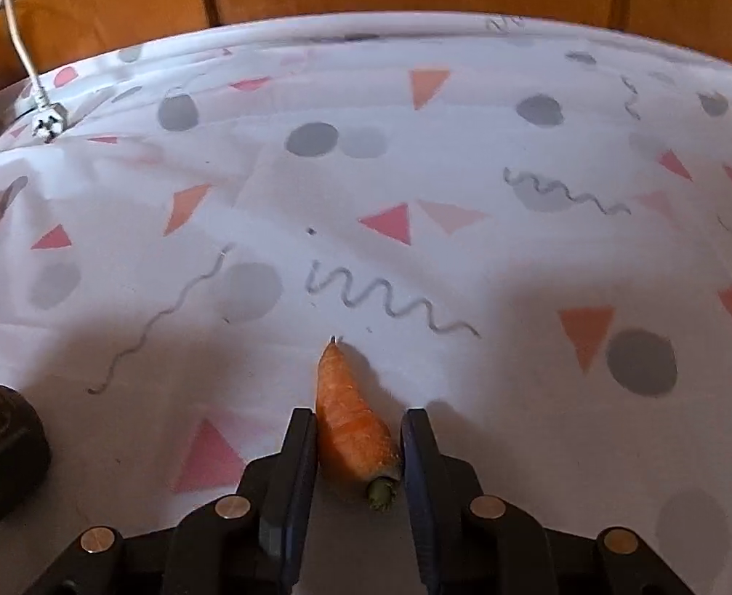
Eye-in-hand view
- Depth to the surface at (489, 519), please.
- around 7.5 centimetres
- Depth to the surface at (20, 78), please.
- around 38.2 centimetres
- Depth to the surface at (703, 155), please.
- around 22.3 centimetres
